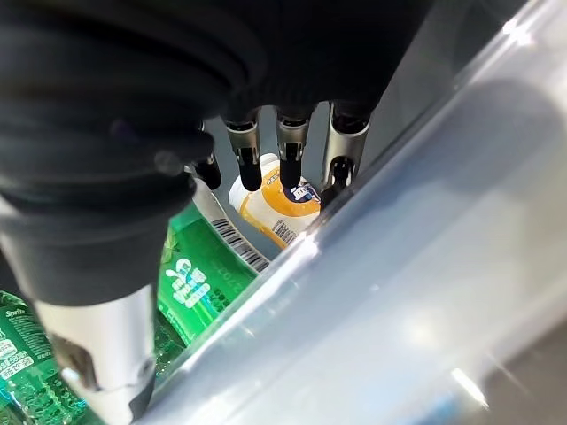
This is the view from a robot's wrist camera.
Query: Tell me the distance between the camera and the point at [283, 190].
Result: 23.5 centimetres.
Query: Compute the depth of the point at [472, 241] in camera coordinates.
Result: 8.0 centimetres.
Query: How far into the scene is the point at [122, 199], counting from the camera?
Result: 6.0 centimetres.
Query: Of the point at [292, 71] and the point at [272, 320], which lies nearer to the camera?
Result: The point at [292, 71].
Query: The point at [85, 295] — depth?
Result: 6.5 centimetres.
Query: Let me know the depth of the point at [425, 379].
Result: 9.8 centimetres.
